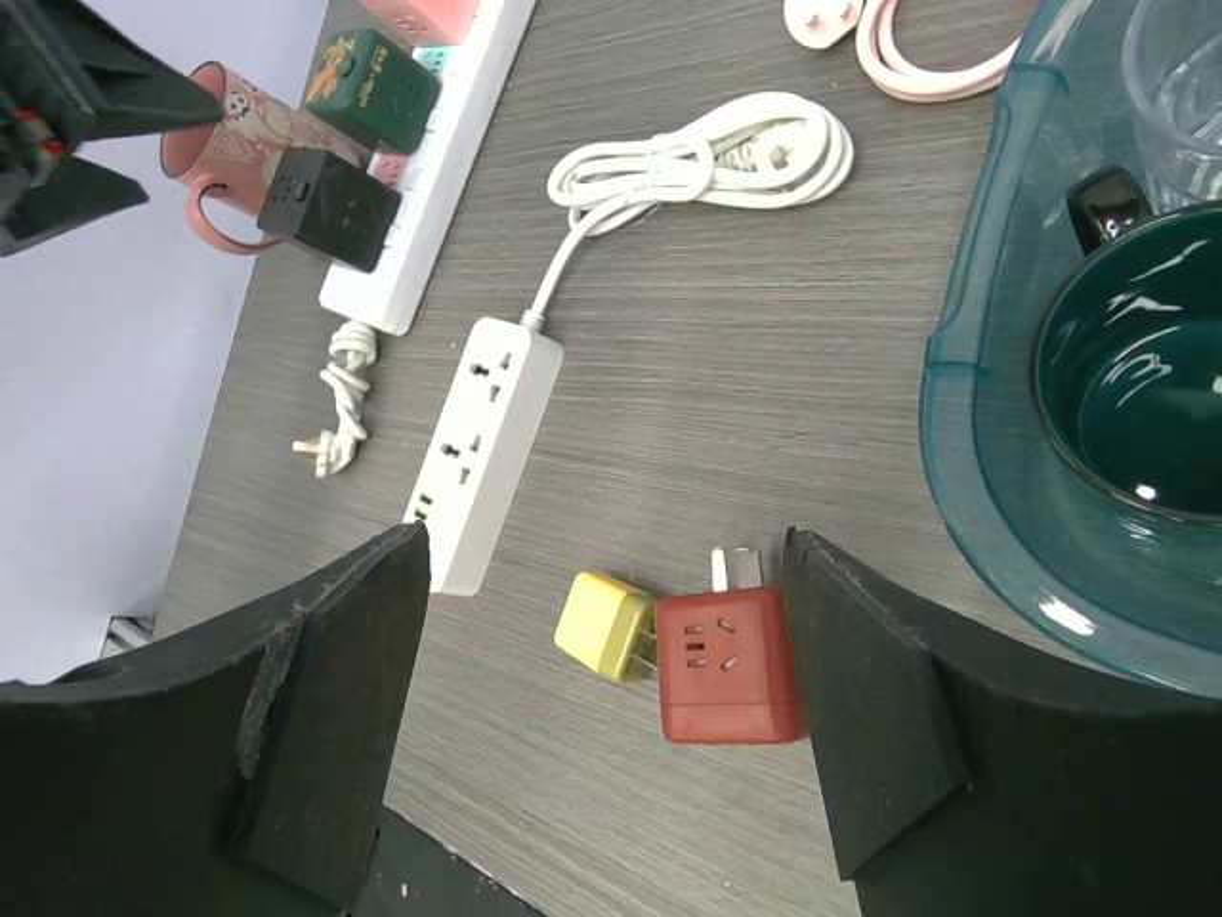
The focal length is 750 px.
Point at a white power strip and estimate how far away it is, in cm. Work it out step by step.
Pixel: (506, 373)
Endpoints: (432, 442), (520, 473)
Size in the image = √((520 - 432)² + (473 - 442)²) = 93 px
Real size ≈ 5.5 cm
Distance = focal length × real size / size in the image = 750 × 5.5 / 93 = 44.4 cm
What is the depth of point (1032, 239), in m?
0.237
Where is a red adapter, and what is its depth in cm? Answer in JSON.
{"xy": [728, 673], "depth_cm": 28.1}
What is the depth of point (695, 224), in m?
0.401
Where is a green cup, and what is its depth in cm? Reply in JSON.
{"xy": [1127, 354], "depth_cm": 26.2}
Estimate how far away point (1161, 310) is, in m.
0.242
